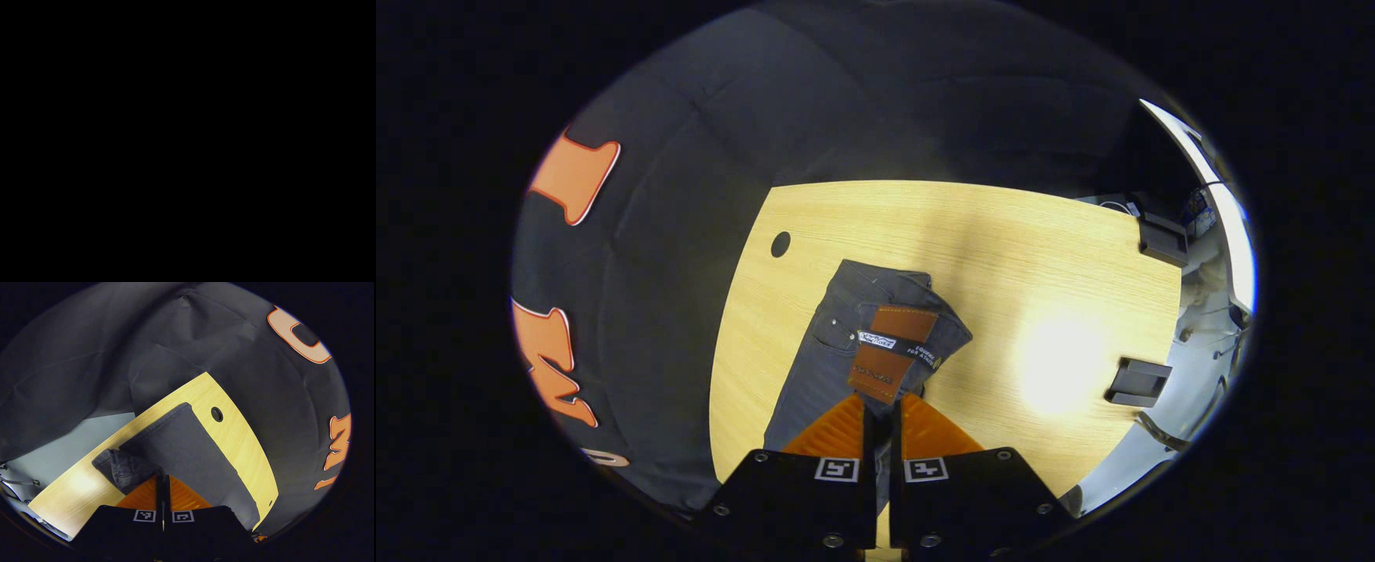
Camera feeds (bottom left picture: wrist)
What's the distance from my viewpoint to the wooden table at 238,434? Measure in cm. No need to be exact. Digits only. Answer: 45
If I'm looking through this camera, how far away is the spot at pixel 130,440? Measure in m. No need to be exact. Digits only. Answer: 0.22
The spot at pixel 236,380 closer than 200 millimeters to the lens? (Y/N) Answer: N.
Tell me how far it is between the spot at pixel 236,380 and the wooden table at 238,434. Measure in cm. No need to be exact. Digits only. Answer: 25
